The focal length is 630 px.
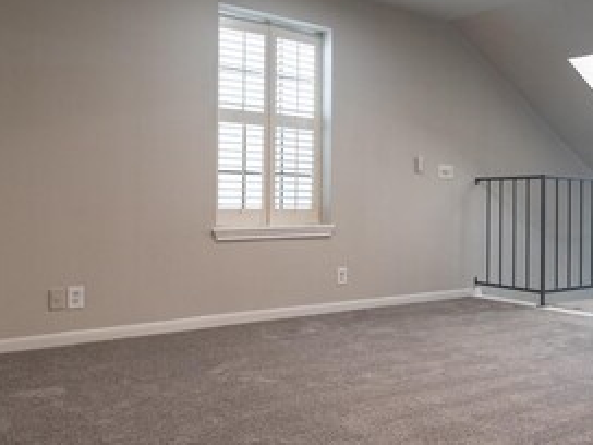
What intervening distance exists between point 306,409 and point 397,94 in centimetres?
313

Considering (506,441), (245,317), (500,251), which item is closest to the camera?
(506,441)

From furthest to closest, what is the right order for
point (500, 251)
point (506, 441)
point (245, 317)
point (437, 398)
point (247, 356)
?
point (500, 251), point (245, 317), point (247, 356), point (437, 398), point (506, 441)

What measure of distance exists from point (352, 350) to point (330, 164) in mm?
1666

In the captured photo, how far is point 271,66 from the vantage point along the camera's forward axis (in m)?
4.62

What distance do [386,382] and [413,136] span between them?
2.71 metres

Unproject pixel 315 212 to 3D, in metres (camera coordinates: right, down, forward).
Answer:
(0.17, -0.08, 4.82)

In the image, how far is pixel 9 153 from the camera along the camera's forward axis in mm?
3818

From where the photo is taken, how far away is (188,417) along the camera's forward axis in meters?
2.56

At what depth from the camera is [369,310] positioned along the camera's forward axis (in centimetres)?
470

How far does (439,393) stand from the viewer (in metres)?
2.62

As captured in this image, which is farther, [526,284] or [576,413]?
[526,284]

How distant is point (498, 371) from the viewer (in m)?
2.90

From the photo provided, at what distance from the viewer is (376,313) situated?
4.60 meters

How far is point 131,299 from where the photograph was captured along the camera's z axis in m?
4.11

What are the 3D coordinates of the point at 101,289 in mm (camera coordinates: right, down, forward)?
(-1067, 376, 4030)

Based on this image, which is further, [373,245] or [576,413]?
[373,245]

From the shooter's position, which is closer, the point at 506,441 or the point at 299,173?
the point at 506,441

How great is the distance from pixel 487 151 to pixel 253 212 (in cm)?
227

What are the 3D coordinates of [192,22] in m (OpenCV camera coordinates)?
(-0.62, -1.30, 4.28)

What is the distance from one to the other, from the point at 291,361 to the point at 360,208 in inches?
70.4

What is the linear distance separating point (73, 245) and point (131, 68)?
110 cm

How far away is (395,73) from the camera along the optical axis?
197 inches
